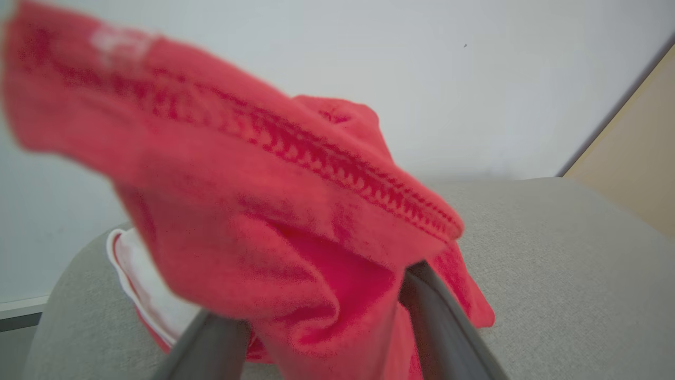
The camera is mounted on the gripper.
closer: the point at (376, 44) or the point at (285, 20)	point at (285, 20)
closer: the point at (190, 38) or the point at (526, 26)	point at (190, 38)
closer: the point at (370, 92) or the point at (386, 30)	point at (386, 30)
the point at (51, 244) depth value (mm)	336
